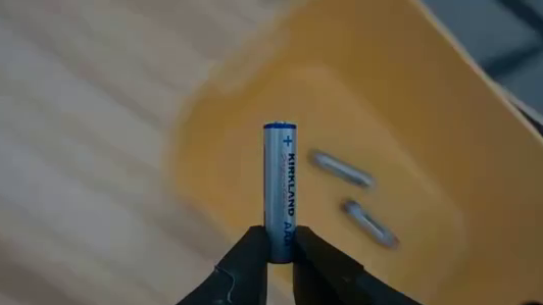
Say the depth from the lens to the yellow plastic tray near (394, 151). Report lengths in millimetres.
233 mm.
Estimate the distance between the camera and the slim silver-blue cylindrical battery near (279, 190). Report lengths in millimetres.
97 mm.
